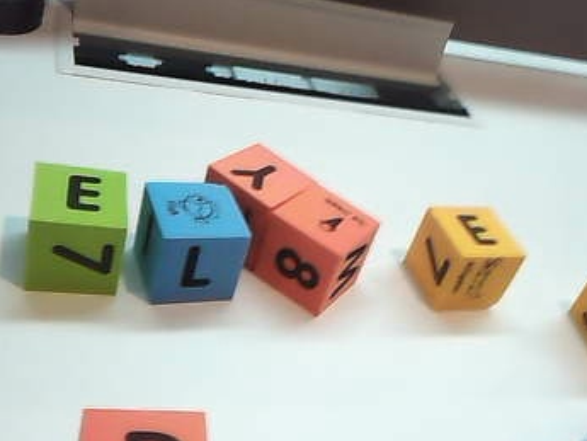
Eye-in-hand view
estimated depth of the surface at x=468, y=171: 667 mm.
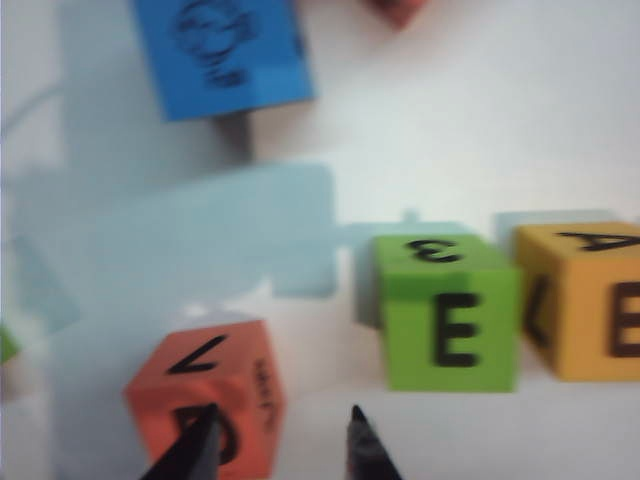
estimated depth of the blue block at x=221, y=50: 146 mm.
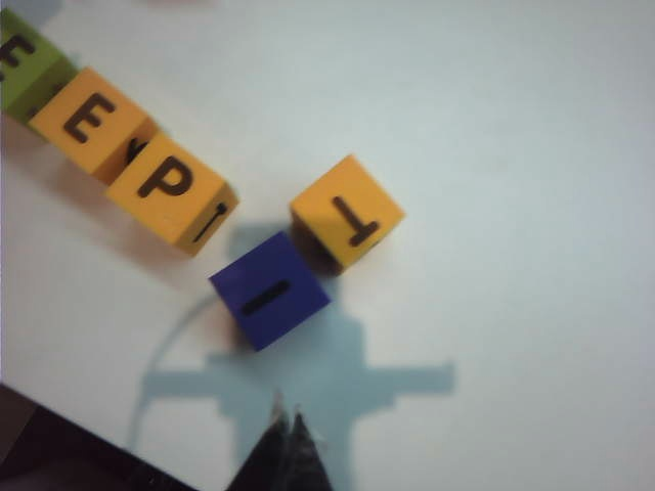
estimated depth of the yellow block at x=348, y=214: 275 mm.
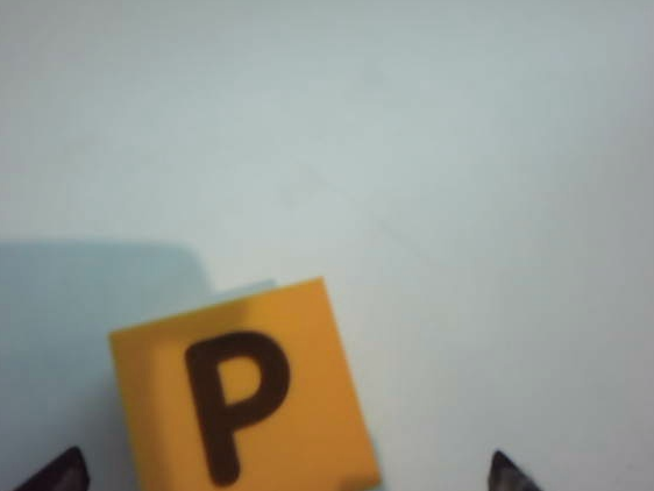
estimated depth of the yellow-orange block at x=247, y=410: 115 mm.
